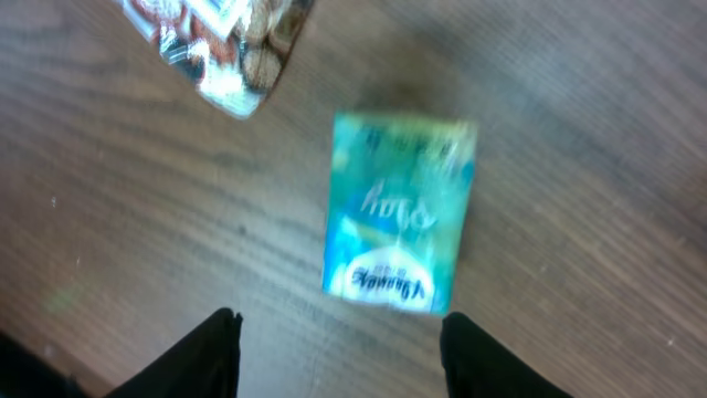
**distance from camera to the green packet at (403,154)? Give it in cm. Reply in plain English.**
The camera sees the green packet at (403,154) at a depth of 12.4 centimeters.

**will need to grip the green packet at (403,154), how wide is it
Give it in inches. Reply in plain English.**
The green packet at (403,154) is roughly 1.9 inches across.

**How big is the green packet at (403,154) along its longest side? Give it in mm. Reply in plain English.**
The estimate for the length of the green packet at (403,154) is 74 millimeters.

